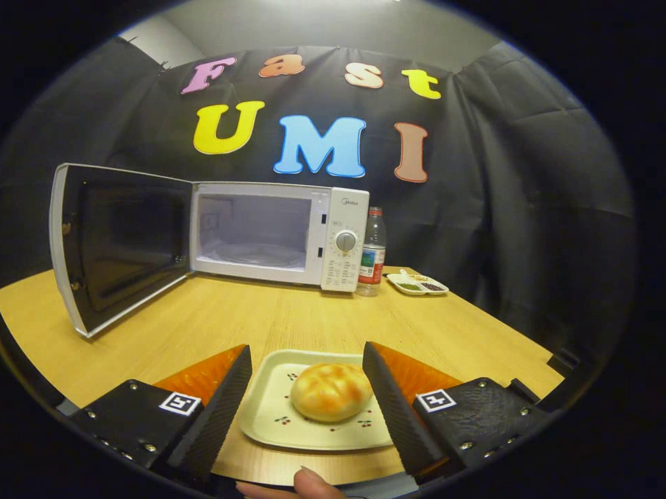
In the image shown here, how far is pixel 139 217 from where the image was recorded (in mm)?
248

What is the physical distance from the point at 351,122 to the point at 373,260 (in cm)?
63.0

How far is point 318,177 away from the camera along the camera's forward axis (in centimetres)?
76.3

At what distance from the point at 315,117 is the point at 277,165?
0.270 metres

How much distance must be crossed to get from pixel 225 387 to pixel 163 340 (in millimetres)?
229

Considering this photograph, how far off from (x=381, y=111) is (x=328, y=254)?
738 mm

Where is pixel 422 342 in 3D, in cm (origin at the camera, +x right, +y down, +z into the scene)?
(14.6, 16.5, 31.1)

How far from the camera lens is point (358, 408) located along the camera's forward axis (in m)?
0.138

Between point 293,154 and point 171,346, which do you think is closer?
point 171,346

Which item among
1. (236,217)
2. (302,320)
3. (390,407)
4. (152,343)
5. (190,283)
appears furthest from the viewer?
(236,217)

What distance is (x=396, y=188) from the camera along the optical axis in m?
0.796

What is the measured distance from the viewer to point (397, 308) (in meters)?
0.440

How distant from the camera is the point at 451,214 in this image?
0.801m

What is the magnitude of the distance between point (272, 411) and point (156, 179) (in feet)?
1.281

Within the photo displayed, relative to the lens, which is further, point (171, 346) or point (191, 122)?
point (191, 122)

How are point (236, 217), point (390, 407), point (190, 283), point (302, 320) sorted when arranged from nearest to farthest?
point (390, 407) → point (302, 320) → point (190, 283) → point (236, 217)

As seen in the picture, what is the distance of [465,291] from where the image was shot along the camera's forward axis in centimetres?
79.9

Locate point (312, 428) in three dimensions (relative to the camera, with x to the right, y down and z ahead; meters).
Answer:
(-0.011, 0.170, 0.130)

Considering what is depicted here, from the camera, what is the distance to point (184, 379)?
0.245 feet

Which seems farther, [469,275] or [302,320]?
[469,275]

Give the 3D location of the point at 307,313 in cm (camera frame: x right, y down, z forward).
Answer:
(-4.1, 12.5, 37.0)

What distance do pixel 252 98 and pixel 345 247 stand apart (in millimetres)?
829

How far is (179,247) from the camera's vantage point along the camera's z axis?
40.3 centimetres
